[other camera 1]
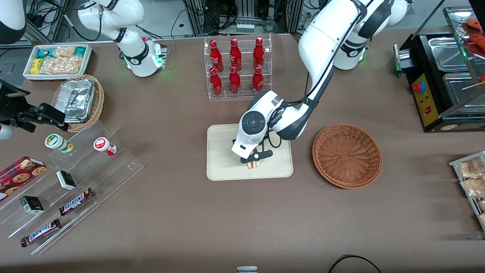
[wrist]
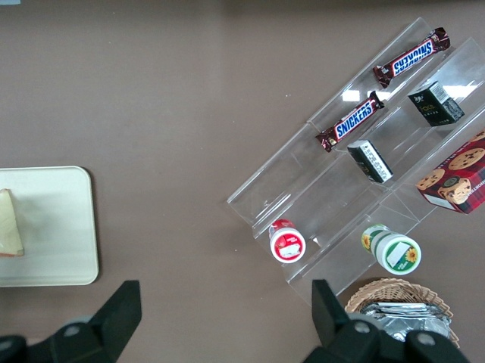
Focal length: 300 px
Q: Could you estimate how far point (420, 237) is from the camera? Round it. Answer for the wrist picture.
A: 62 cm
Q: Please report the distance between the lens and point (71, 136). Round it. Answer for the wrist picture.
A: 62 cm
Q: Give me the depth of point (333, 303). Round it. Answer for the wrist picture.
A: 11 cm
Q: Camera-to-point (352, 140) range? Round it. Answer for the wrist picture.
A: 58 cm
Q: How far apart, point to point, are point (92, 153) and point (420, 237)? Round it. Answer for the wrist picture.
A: 70 cm
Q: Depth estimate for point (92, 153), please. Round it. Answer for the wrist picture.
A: 62 cm
